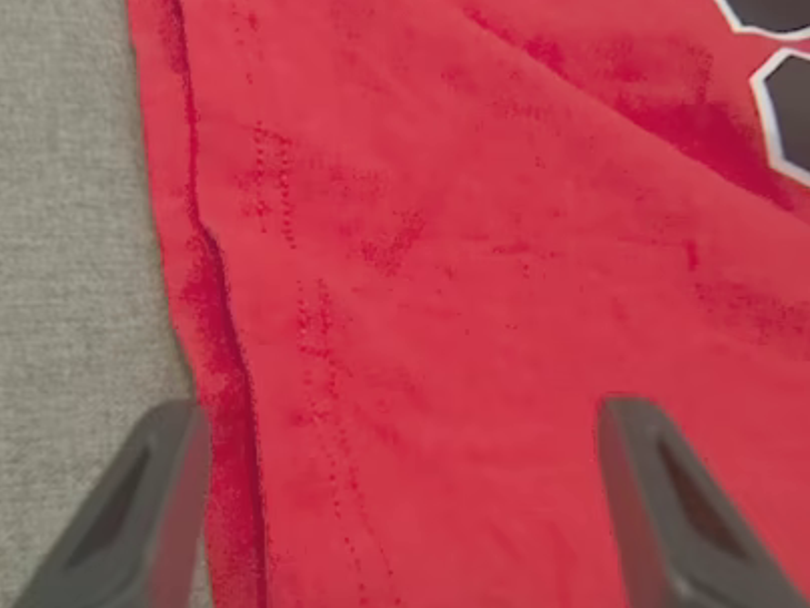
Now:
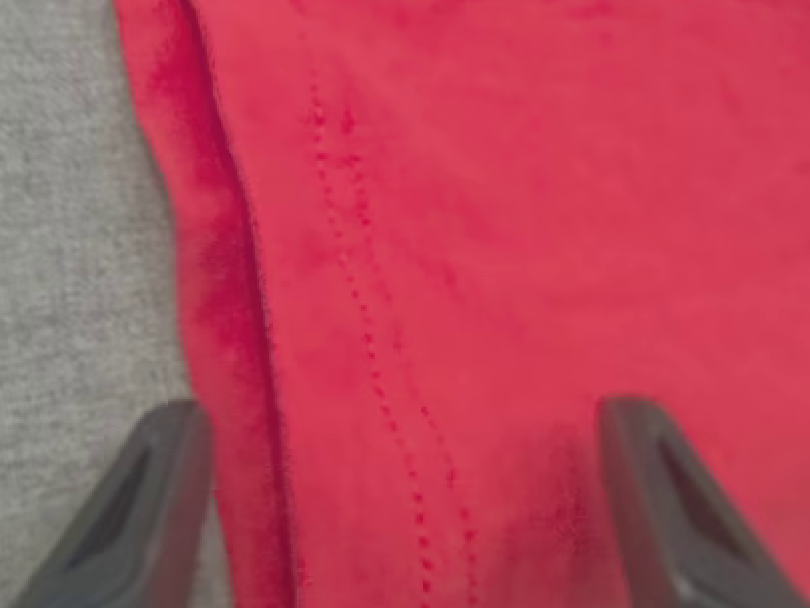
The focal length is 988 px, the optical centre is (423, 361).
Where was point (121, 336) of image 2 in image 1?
hidden
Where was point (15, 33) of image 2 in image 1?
[84, 257]
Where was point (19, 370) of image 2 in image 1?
[73, 498]
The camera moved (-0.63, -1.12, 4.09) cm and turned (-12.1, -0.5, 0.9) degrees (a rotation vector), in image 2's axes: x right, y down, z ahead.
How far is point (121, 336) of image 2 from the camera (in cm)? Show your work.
Match in image 1: hidden, so can't triangulate
Estimated depth ≈ 11.6 cm
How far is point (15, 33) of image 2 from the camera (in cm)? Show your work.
Match in image 1: (84, 257)
Lens distortion: small
Corrected for the turn = (84, 257) rotated by (12.1, 0.5, -0.9) degrees = (75, 44)
Shift in x = 75 - 15 = 60 px
Pixels from centre = 75 - 423 = -348 px
Depth = (focal length * move right - pixels from centre * move ahead) / shift = (988 * (-0.63) - (-348) * 4.09) / 60 = (-622.44 - (-1423.32)) / 60 = 800.88 / 60 = 13.3 cm
